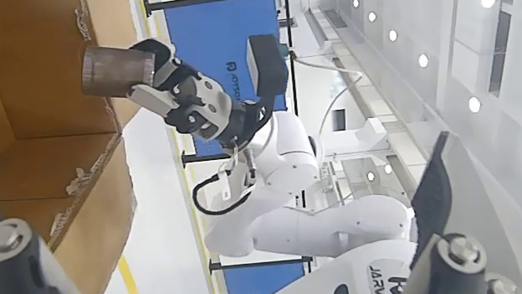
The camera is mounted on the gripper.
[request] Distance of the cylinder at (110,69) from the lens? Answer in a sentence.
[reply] The range from the camera to the cylinder at (110,69) is 0.401 meters.
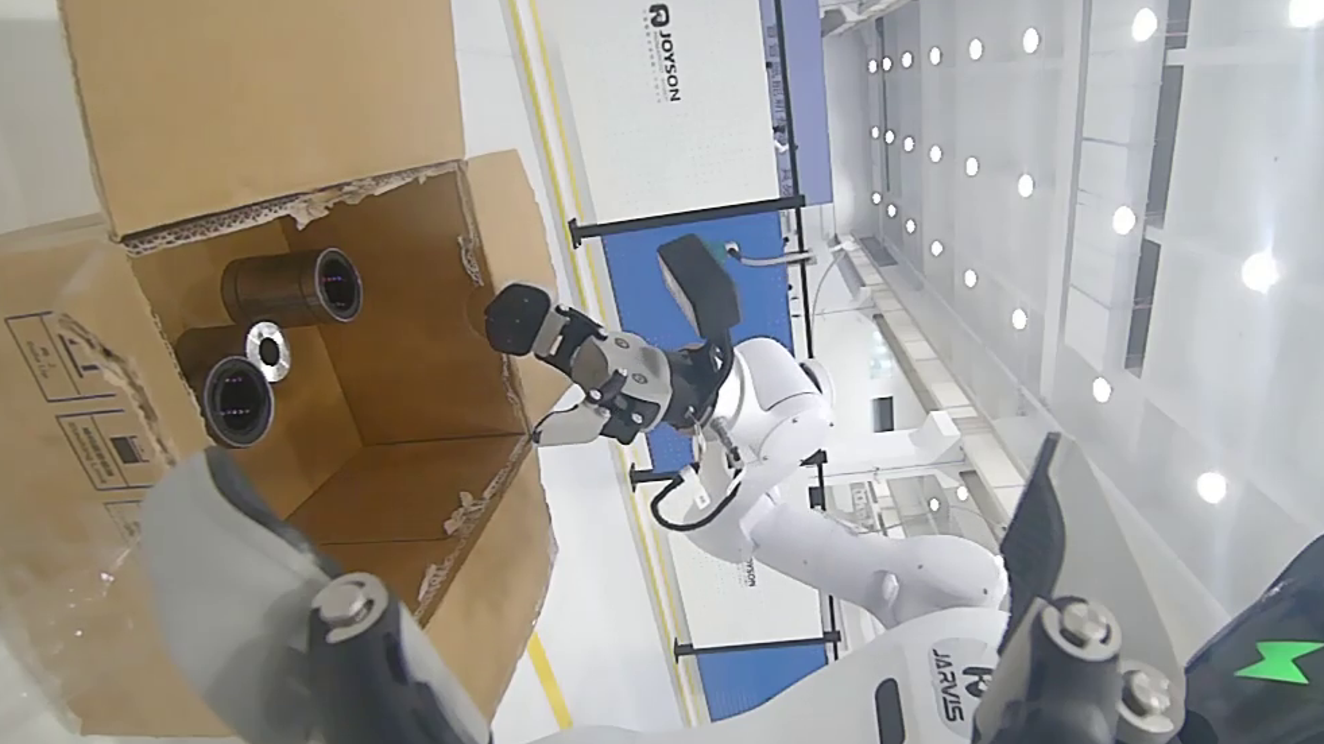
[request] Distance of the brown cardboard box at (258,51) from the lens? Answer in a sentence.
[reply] The range from the camera to the brown cardboard box at (258,51) is 0.245 meters.
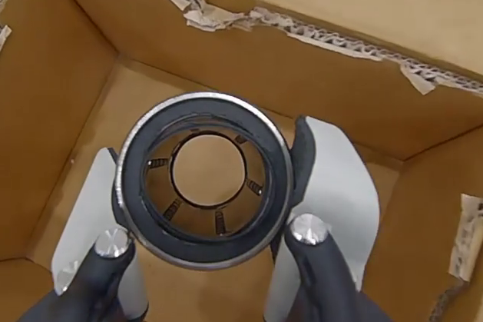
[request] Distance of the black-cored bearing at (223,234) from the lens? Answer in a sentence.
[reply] The range from the camera to the black-cored bearing at (223,234) is 0.100 meters.
